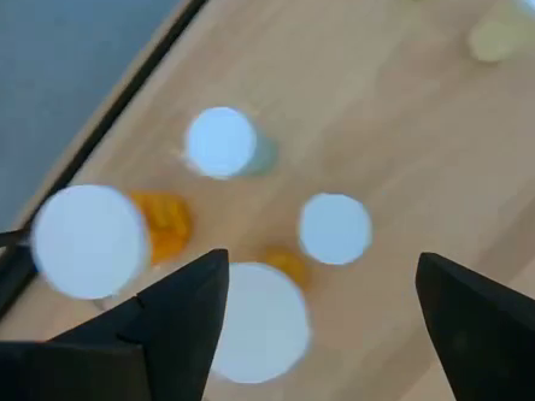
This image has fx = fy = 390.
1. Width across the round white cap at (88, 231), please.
Just about 0.046m.
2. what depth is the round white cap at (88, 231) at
Maybe 0.149m.
